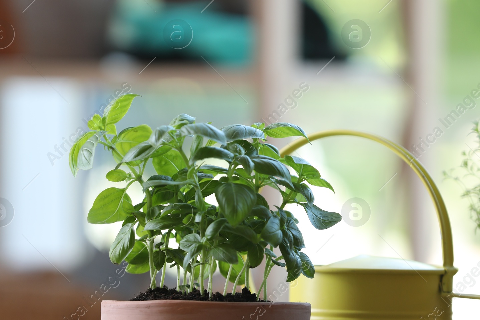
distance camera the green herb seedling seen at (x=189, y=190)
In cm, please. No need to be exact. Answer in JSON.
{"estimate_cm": 88}
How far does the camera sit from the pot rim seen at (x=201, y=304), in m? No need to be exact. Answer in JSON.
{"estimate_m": 0.84}
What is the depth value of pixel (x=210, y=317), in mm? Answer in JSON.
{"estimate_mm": 840}
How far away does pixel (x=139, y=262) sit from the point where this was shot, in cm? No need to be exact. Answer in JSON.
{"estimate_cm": 91}
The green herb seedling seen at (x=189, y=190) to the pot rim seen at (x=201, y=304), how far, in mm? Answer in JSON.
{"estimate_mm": 83}
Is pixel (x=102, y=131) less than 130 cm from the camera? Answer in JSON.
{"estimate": true}
